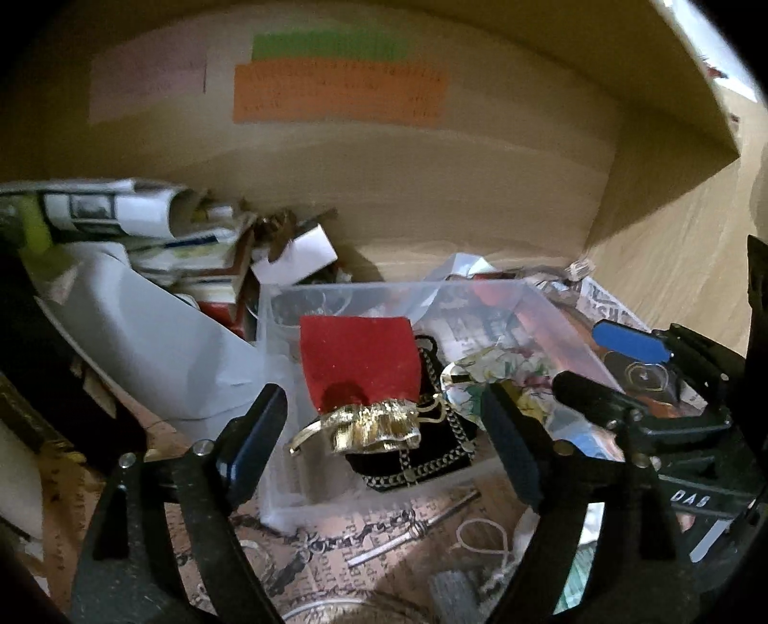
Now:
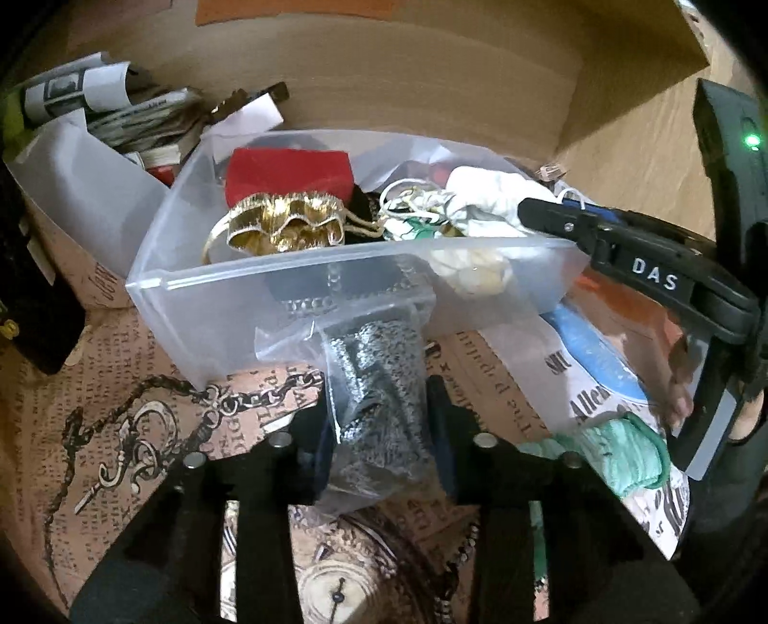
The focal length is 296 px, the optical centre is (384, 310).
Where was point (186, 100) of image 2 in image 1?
[235, 238]
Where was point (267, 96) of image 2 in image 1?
[318, 227]
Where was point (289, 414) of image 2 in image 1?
[367, 552]
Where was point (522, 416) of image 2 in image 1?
hidden
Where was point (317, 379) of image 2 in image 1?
[388, 527]
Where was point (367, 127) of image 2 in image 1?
[411, 243]
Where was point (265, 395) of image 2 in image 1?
[347, 539]
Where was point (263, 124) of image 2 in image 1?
[317, 260]
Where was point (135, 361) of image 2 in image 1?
hidden
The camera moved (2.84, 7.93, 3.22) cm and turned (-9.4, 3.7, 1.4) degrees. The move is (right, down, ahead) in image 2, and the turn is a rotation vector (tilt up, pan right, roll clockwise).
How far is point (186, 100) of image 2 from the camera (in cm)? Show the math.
Same point in image 1: (235, 238)
Lens distortion: too large to triangulate
Estimated depth ≈ 14.3 cm
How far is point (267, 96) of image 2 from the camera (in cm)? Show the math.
Same point in image 1: (318, 227)
Lens distortion: too large to triangulate
Estimated depth ≈ 19.0 cm
